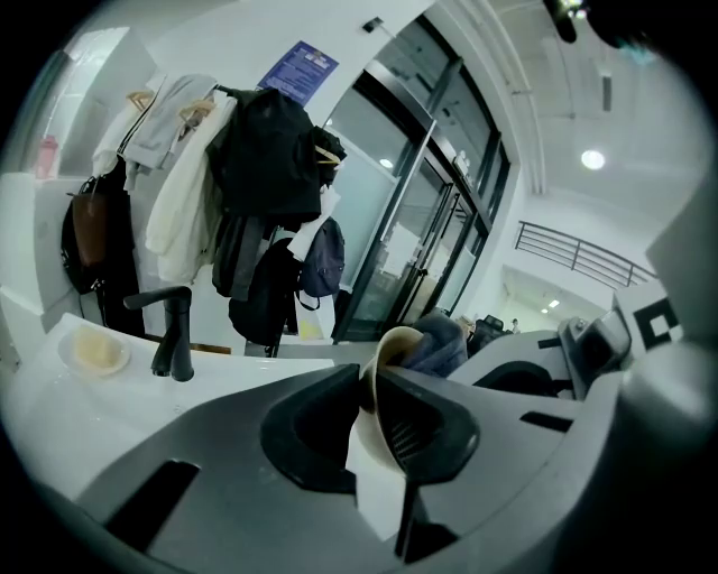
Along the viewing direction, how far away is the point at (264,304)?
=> Depth: 0.65 meters.
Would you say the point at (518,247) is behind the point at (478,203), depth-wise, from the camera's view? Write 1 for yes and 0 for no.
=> 1
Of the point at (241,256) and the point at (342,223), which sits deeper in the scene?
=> The point at (342,223) is further away.
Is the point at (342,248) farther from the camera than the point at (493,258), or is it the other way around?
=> The point at (493,258) sits farther back.
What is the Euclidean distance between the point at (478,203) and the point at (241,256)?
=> Looks like 3.16 meters.
